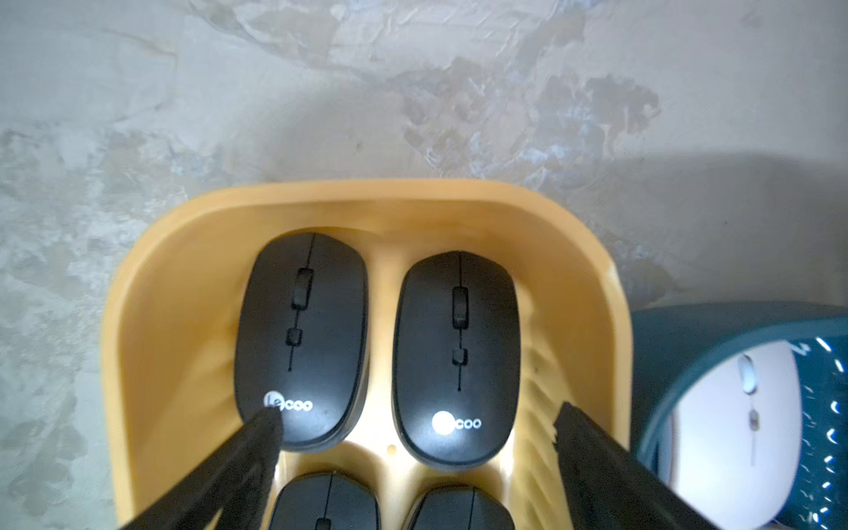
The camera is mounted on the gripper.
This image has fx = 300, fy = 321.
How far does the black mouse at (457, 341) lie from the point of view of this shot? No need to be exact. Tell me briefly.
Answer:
Close to 127mm.
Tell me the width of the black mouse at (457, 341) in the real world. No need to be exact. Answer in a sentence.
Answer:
It's about 54mm across.
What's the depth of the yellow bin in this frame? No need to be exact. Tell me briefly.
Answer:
125mm from the camera.
